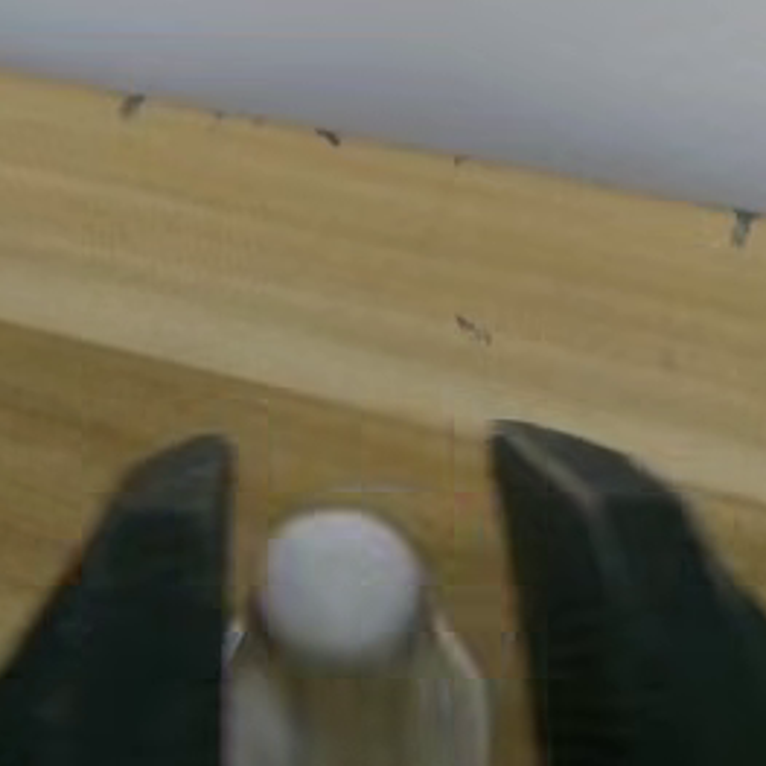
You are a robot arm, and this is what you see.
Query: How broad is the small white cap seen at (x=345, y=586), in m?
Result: 0.013 m
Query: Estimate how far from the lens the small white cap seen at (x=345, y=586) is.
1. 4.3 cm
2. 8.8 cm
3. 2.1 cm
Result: 2
